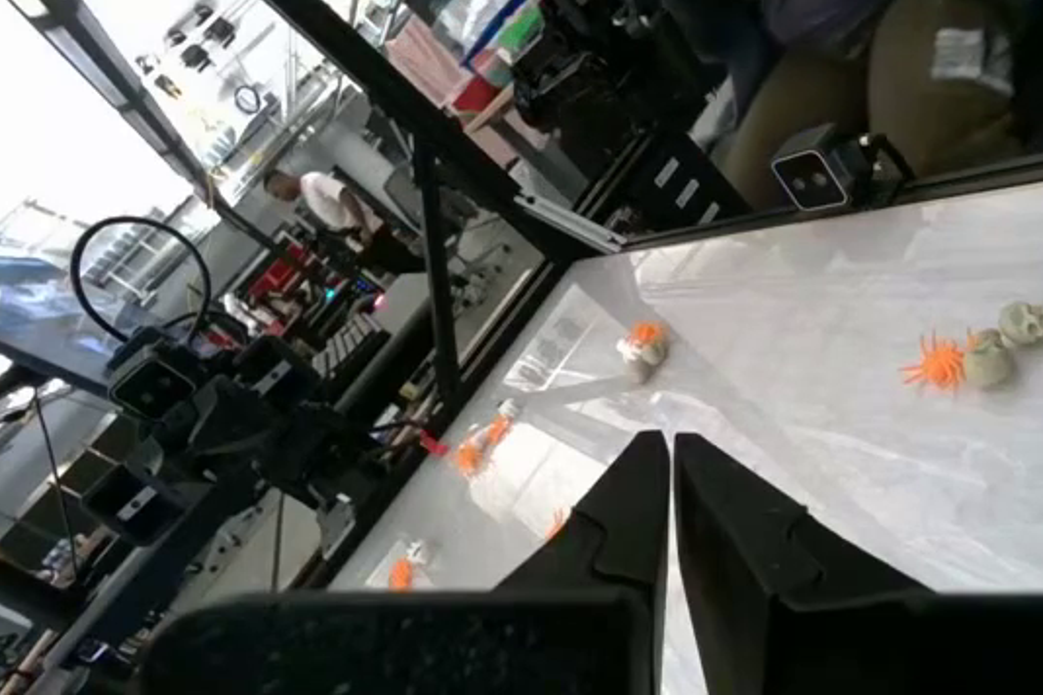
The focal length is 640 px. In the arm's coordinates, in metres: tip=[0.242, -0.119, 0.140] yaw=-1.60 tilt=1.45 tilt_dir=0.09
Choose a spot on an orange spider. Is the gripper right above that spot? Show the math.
Orange spider: pixel (940, 371)
Spot straight below the gripper: below the picture
Gap right in the picture ~ 0.045 m
Gap up in the picture ~ 0.147 m
Picture right, in the arm's axes = (cos(yaw), sin(yaw)) = (cos(-1.60), sin(-1.60)) = (-0.029, -1.000)
Picture up, in the arm's axes = (-sin(yaw), cos(yaw)) = (1.000, -0.029)
Move = gap right * picture right + gap up * picture up = 0.045 * (-0.029, -1.000) + 0.147 * (1.000, -0.029) = (0.146, -0.049) m
New position = tip + move = (0.242, -0.119) + (0.146, -0.049) = (0.388, -0.168) m
Distance to move = sqrt(0.146**2 + (-0.049)**2) = 0.154 m
Lined up (within 0.02 m)? 0.154 >= 0.02, so no
